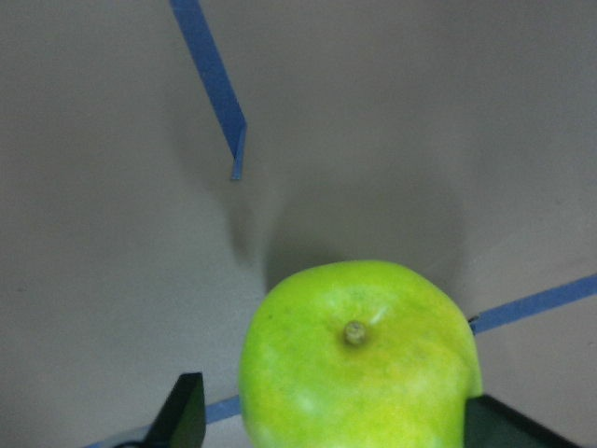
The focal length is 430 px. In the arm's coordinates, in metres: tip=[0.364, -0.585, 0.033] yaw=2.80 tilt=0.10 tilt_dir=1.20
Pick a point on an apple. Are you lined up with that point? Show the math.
Apple: pixel (359, 355)
Where the gripper would land: (332, 380)
Error right in the picture ≈ 0.007 m
Error up in the picture ≈ 0.023 m
Picture right, in the arm's axes = (cos(yaw), sin(yaw)) = (cos(2.80), sin(2.80)) = (-0.942, 0.335)
Picture up, in the arm's axes = (-sin(yaw), cos(yaw)) = (-0.335, -0.942)
Move = error right * picture right + error up * picture up = 0.007 * (-0.942, 0.335) + 0.023 * (-0.335, -0.942) = (-0.014, -0.019) m
Goal = tip + move = (0.364, -0.585) + (-0.014, -0.019) = (0.350, -0.604) m
Length of the move = sqrt((-0.014)^2 + (-0.019)^2) = 0.024 m
Lined up (within 0.02 m)? 0.024 >= 0.02, so no
